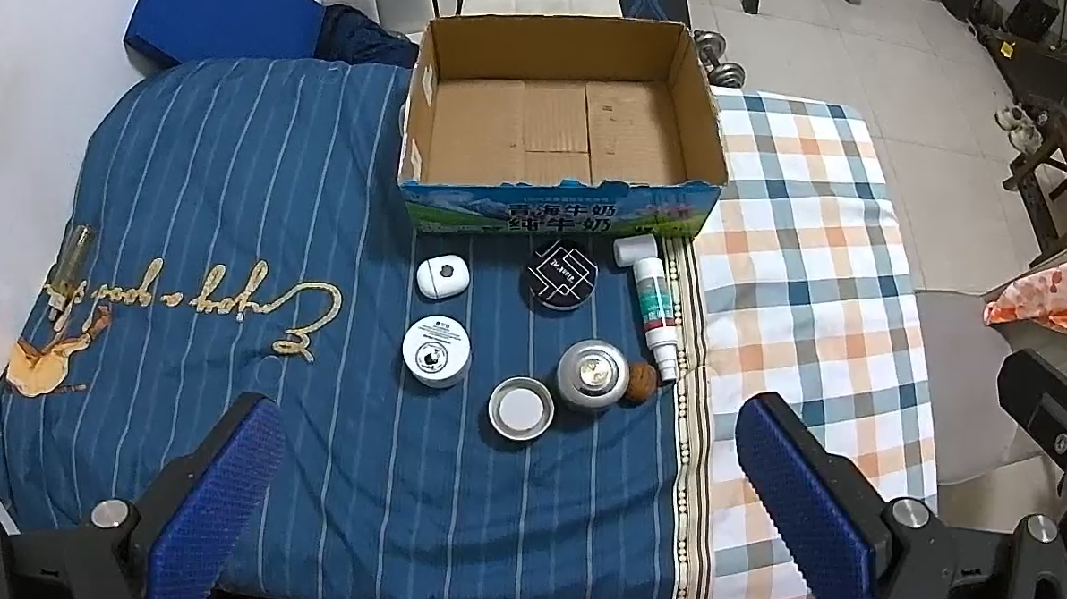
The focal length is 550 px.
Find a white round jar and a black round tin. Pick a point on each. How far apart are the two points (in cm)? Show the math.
White round jar: at (436, 350), depth ≈ 52.5 cm
Black round tin: at (561, 274), depth ≈ 57.5 cm
Difference across the image ≈ 14.5 cm
Depth difference = 57.5 − 52.5 = 5.0 cm
Straight-line distance = √(difference across the image² + depth difference²) = √(14.5² + 5.0²) = 15.3 cm
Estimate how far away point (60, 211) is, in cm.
58.3
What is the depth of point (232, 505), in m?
0.090
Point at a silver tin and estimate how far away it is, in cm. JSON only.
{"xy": [593, 375], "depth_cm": 49.6}
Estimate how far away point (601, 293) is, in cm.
58.5
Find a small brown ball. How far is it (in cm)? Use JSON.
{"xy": [642, 381], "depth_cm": 51.6}
